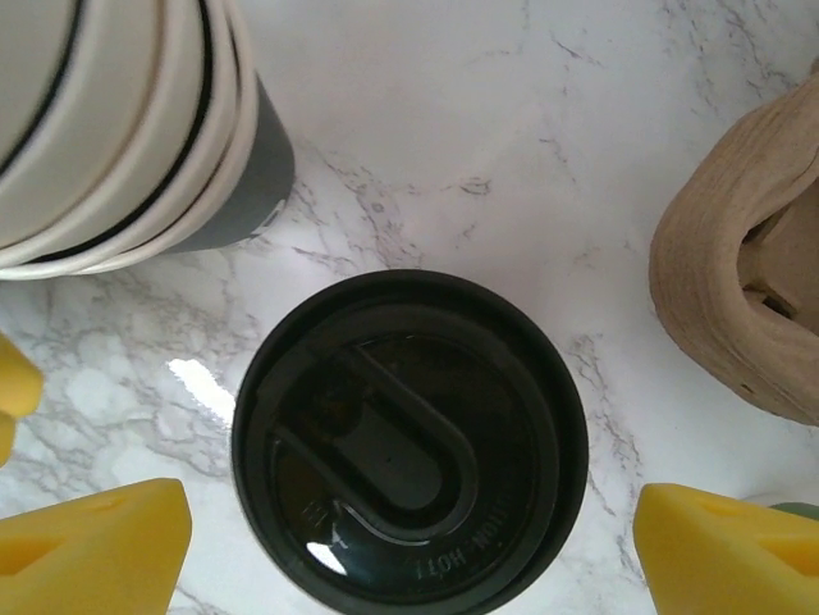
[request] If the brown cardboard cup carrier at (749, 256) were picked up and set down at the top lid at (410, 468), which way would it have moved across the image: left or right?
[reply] Left
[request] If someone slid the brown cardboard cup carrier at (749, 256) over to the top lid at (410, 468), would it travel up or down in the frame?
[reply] Down
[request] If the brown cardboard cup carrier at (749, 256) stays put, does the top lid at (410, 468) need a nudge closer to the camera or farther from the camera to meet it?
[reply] Farther
